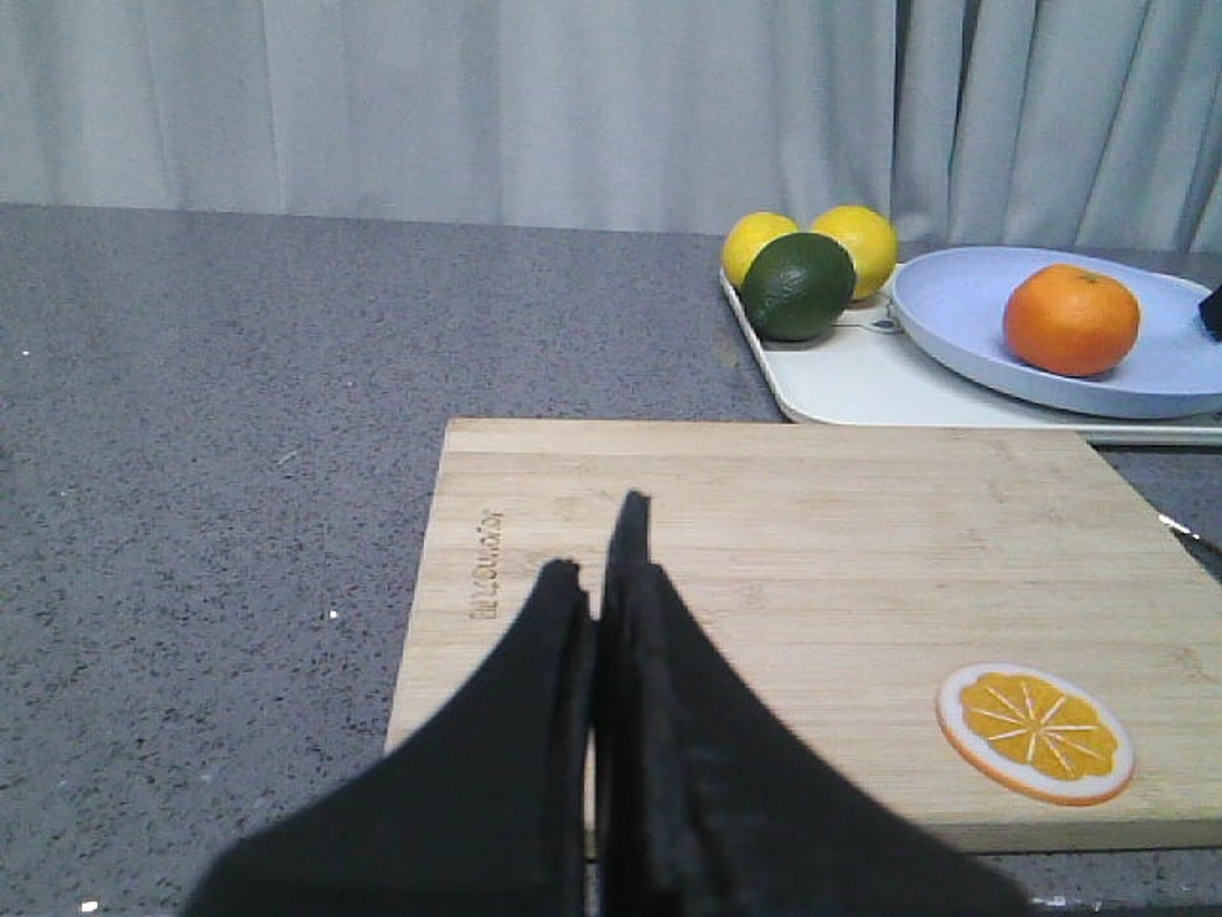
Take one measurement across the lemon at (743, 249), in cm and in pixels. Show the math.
Physical size ≈ 5.6 cm
Edges: (723, 270), (779, 214)
Size in pixels = √((779 - 723)² + (270 - 214)²) = 79 px
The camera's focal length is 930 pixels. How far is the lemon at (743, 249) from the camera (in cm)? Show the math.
Depth = focal length × physical size / size in pixels = 930 × 5.6 / 79 = 65.9 cm
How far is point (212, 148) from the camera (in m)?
0.780
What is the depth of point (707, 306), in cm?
68.1
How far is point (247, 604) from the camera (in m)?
0.367
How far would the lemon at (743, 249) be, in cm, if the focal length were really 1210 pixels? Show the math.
Depth = focal length × physical size / size in pixels = 1210 × 5.6 / 79 = 85.8 cm
